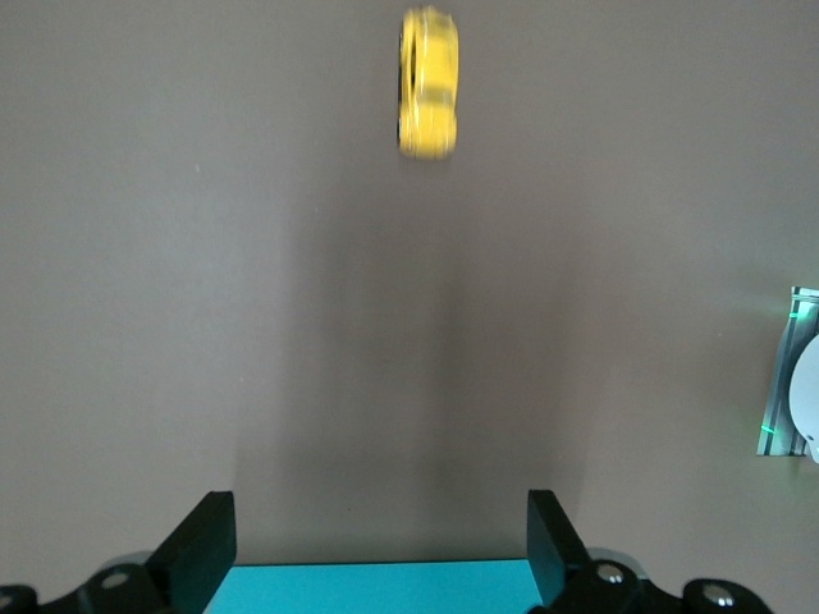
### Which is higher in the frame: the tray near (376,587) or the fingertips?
The fingertips

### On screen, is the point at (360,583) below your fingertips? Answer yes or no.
Yes

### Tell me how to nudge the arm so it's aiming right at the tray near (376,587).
Left 2.1 cm, then down 19.3 cm

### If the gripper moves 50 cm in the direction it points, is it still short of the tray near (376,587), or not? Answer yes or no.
No

